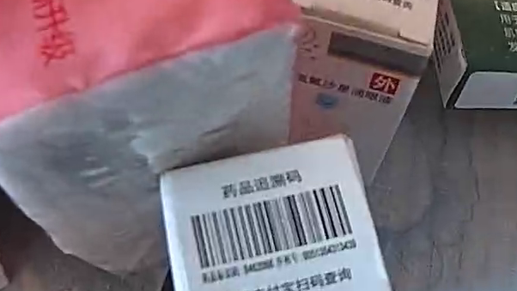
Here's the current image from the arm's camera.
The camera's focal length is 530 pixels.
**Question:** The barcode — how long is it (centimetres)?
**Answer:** That's around 2.1 centimeters.

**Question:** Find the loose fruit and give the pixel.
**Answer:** This photo doesn't show any loose fruit.

